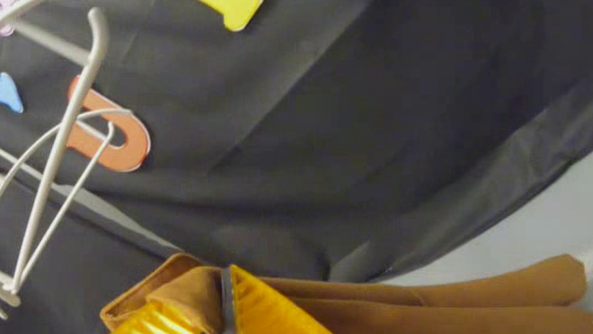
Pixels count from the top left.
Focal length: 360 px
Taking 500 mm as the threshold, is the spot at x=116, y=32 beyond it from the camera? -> yes
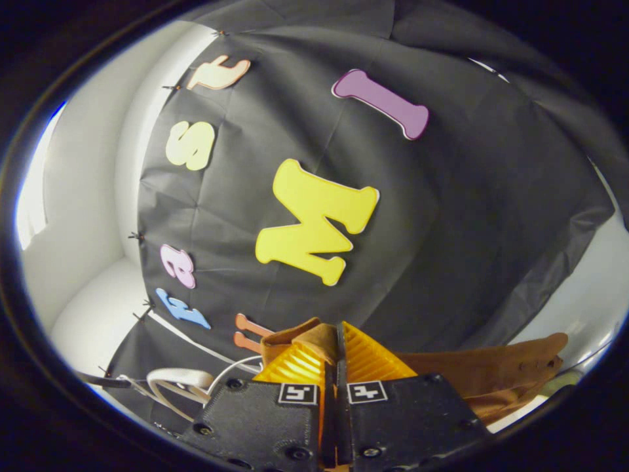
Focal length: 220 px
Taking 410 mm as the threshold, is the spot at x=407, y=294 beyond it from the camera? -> yes
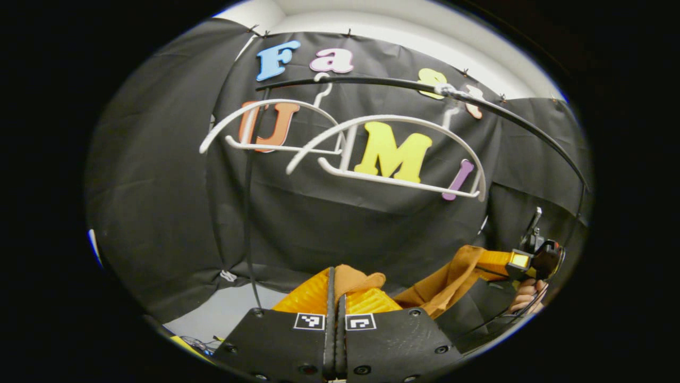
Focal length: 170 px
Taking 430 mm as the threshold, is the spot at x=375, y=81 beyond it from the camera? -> no
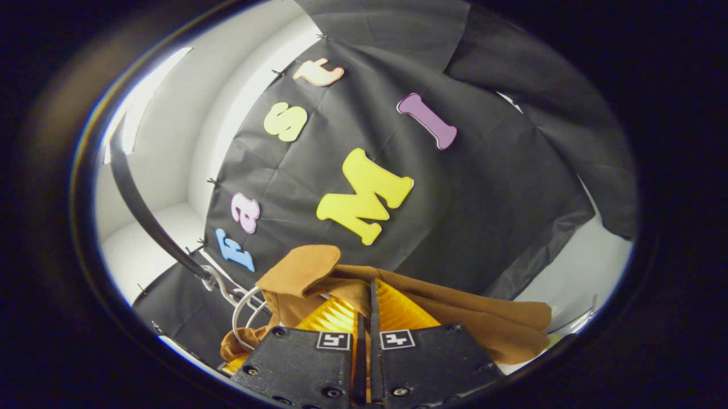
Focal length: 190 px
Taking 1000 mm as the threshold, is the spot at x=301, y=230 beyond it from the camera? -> no
